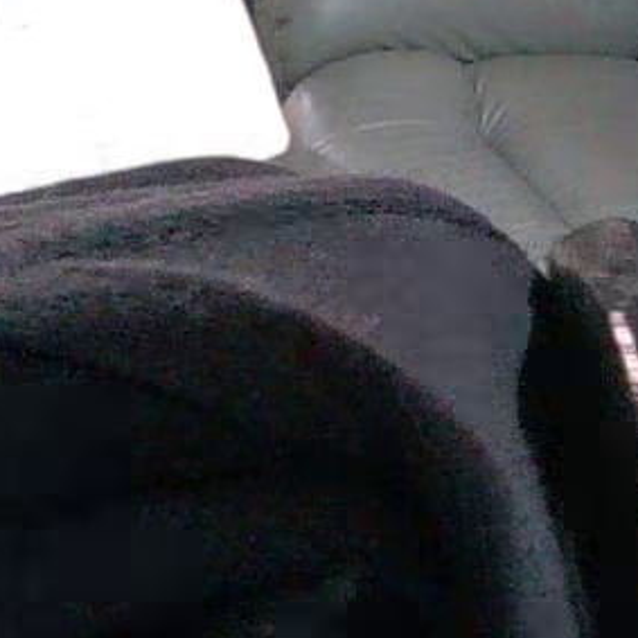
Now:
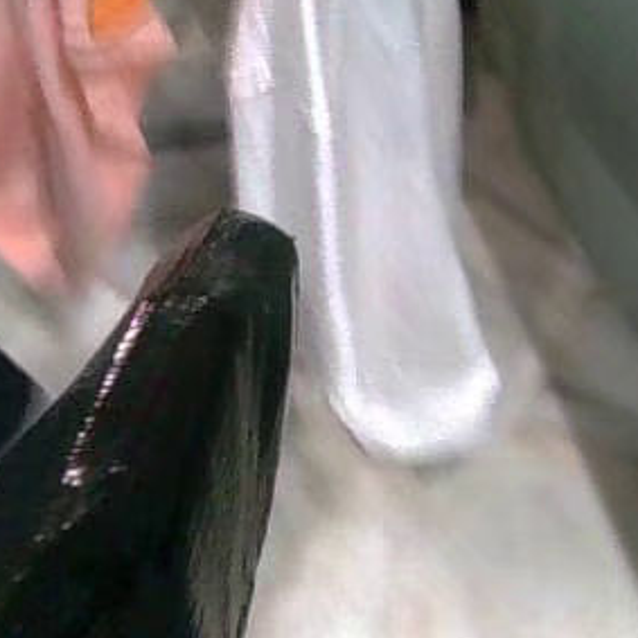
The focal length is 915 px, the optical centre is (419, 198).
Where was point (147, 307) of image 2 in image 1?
on the gripper
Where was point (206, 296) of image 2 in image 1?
on the gripper
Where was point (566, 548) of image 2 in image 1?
out of view
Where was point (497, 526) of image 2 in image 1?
out of view
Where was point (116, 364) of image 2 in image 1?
on the gripper
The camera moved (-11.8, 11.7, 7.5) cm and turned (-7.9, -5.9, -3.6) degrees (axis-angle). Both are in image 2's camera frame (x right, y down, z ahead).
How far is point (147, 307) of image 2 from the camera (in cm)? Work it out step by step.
In image 1: it moves with the camera, so can't triangulate
Depth ~ 7.4 cm
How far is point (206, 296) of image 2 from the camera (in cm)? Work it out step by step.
In image 1: it moves with the camera, so can't triangulate
Depth ~ 7.5 cm
